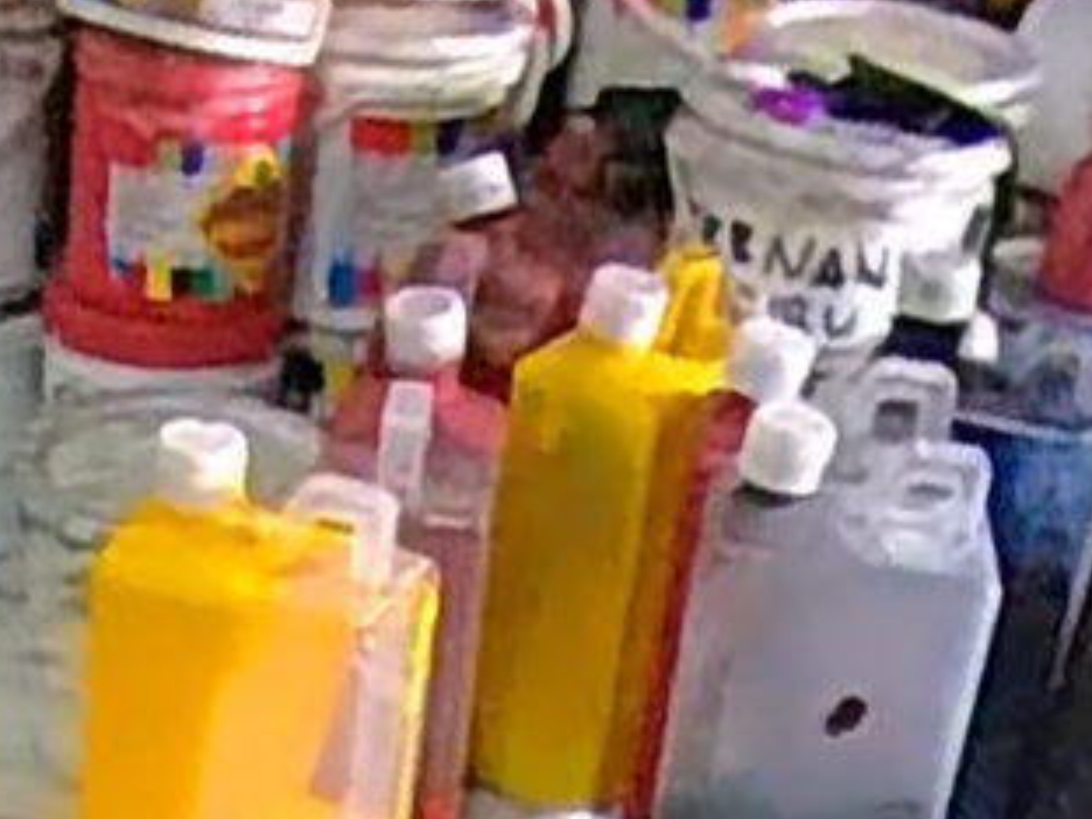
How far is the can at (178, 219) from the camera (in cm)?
101.8
